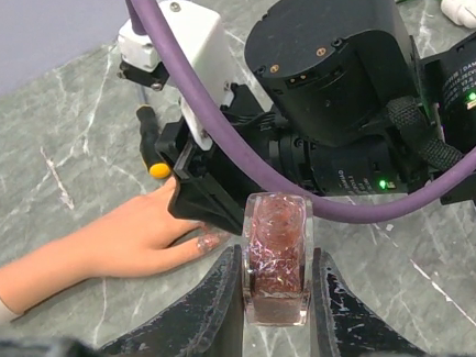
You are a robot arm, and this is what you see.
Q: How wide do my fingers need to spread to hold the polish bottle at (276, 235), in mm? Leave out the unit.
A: 19
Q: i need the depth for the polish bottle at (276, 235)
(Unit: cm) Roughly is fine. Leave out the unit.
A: 14
